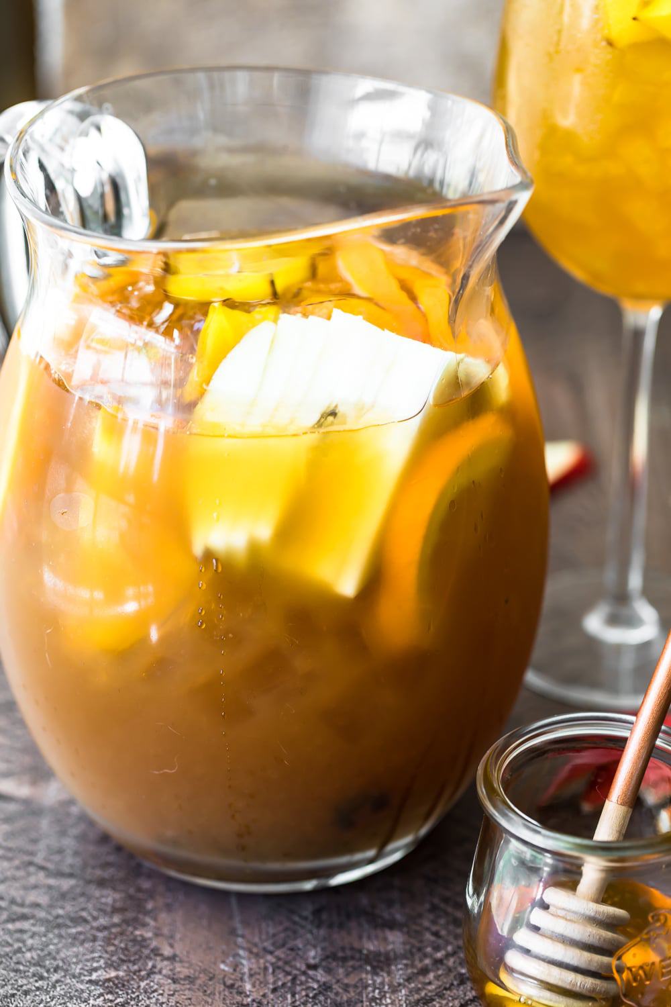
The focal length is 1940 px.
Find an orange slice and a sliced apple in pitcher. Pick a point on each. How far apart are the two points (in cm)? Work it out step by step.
Orange slice: pixel (120, 540), depth ≈ 49.7 cm
Sliced apple in pitcher: pixel (323, 449), depth ≈ 48.9 cm
Gap in the image plane ≈ 5.7 cm
Depth gap = 49.7 - 48.9 = 0.8 cm
Distance = sqrt(gap in the image plane^2 + depth gap^2) = sqrt(5.7^2 + 0.8^2) = 5.8 cm
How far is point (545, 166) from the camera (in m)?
0.624
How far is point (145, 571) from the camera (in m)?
0.497
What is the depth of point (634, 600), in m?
0.719
